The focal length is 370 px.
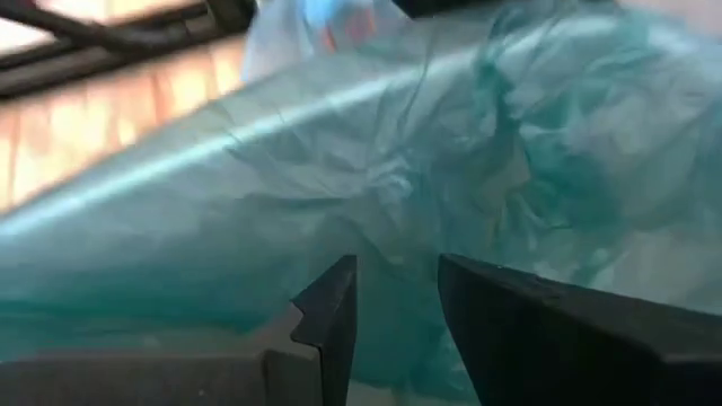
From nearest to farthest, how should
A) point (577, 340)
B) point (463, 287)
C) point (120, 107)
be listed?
point (577, 340) → point (463, 287) → point (120, 107)

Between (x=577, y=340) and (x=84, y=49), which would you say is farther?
(x=84, y=49)

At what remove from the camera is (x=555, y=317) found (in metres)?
0.060

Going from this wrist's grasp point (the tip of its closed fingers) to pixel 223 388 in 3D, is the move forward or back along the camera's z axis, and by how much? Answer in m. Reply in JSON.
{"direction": "back", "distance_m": 0.073}

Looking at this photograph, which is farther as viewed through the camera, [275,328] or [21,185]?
[21,185]

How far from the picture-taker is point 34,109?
0.481 meters

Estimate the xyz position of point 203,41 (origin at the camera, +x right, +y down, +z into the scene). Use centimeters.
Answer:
(-21.6, -22.4, 49.5)

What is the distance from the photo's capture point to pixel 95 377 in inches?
1.42

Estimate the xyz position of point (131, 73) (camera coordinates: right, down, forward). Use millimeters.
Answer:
(-312, -178, 490)

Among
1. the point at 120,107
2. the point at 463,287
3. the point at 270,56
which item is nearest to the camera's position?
the point at 463,287

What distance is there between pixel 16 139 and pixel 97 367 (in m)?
0.608

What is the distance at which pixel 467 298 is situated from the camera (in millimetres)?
84

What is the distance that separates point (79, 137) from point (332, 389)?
539mm

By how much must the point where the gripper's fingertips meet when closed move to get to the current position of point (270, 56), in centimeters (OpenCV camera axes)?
(-11.6, -18.8, 30.8)

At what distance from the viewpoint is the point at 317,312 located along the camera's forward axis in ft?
0.228

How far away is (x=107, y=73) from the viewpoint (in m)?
0.493

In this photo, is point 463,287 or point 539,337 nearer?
point 539,337

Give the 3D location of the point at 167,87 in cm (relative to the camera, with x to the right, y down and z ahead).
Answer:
(-25.5, -15.5, 47.6)

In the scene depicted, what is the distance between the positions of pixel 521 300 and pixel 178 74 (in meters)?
0.530

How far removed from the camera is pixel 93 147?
17.74 inches

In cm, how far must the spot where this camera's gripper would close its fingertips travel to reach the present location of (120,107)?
50.7

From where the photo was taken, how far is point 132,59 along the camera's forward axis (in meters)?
0.486

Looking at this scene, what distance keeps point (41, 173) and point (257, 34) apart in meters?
0.314

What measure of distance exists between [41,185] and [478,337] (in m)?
0.544

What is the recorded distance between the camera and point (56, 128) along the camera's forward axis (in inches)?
18.35

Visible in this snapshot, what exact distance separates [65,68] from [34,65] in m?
0.046

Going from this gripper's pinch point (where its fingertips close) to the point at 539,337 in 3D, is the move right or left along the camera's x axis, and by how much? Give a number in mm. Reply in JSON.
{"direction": "right", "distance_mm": 18}
